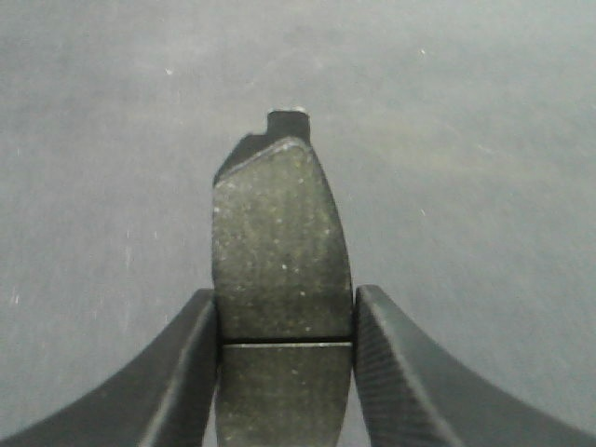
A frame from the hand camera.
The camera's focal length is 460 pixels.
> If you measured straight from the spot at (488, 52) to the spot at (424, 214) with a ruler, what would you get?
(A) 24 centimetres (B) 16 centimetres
(A)
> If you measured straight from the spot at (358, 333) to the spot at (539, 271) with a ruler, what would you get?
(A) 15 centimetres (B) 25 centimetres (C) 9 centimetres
(B)
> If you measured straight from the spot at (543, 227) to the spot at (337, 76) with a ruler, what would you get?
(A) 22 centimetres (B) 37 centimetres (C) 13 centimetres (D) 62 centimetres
(A)
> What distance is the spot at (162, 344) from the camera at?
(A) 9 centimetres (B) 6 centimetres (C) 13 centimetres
(A)
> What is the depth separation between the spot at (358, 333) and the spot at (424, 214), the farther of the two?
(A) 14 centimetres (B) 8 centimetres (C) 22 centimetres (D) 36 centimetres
(C)
